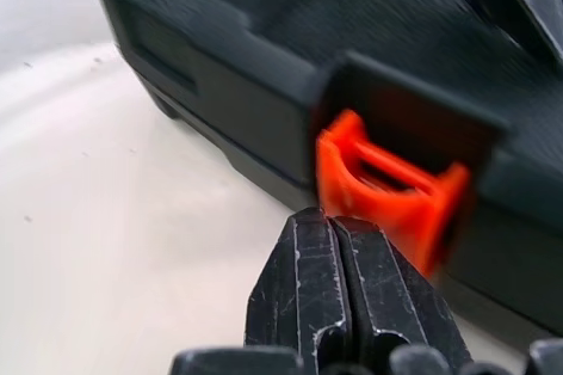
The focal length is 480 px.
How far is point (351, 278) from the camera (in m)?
0.074
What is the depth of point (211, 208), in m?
0.159
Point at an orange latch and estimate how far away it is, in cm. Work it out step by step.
Position in the image: (365, 182)
Opposite edges: (317, 158), (448, 222)
Size in pixels = √((448 - 317)² + (222 - 158)²) = 146 px
True size ≈ 3.0 cm
Distance from the camera = focal length · true size / size in pixels = 480 · 3.0 / 146 = 9.9 cm
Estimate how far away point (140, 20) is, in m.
0.130
